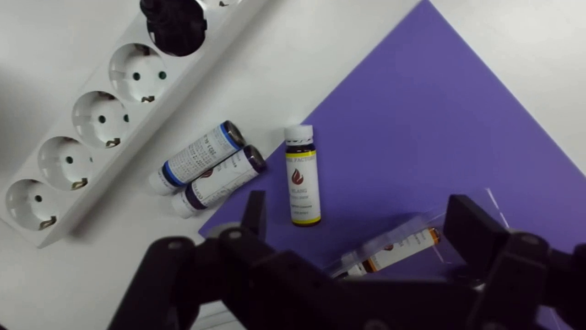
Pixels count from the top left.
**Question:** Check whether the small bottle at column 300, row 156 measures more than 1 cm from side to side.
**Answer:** yes

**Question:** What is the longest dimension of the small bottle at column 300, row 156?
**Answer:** 7.8 cm

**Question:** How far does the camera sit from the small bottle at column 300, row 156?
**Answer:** 24.8 cm

